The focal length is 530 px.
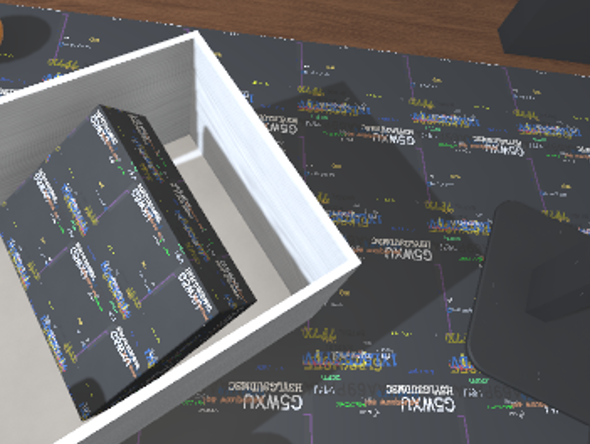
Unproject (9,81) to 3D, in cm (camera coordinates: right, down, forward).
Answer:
(-33.9, -16.6, 60.3)

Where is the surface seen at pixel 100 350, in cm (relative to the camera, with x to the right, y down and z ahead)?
(-15.7, 10.1, 43.8)

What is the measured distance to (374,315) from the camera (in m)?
0.581

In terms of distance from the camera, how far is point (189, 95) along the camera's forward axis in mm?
546

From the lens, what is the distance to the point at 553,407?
1.886 feet

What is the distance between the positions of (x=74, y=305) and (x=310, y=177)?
0.979 ft

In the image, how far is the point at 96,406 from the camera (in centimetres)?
43.9

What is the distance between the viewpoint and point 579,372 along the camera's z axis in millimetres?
591

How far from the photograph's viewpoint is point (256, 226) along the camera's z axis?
1.848 ft

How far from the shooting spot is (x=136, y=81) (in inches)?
18.79

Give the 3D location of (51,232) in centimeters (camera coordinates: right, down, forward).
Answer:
(-21.3, 0.8, 46.1)

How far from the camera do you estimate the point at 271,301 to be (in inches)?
22.07

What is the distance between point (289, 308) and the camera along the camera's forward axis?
38.9 cm

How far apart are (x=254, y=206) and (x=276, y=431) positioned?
0.211 meters
